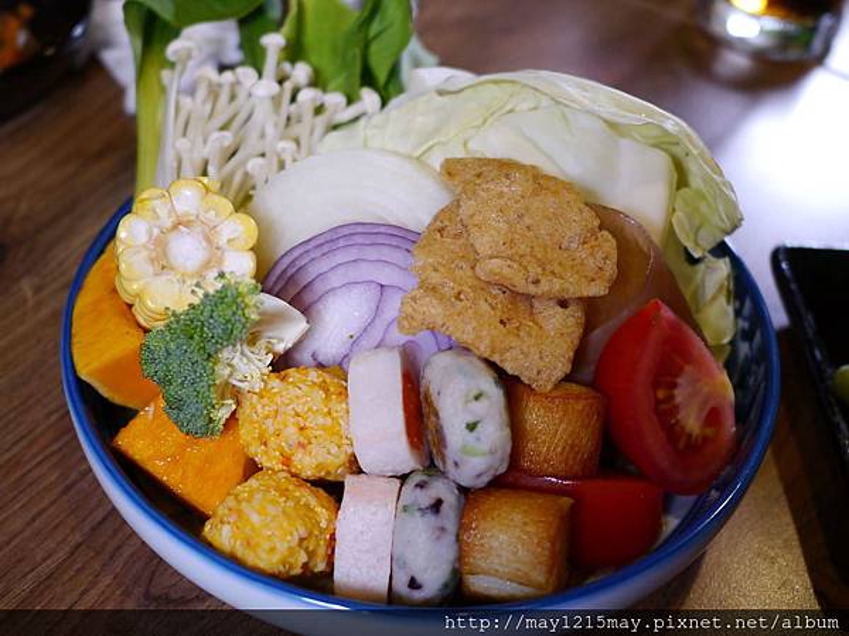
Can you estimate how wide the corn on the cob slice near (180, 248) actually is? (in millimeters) 43 millimeters
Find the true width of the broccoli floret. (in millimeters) 45 millimeters
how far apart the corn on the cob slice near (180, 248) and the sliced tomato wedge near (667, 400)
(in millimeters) 153 millimeters
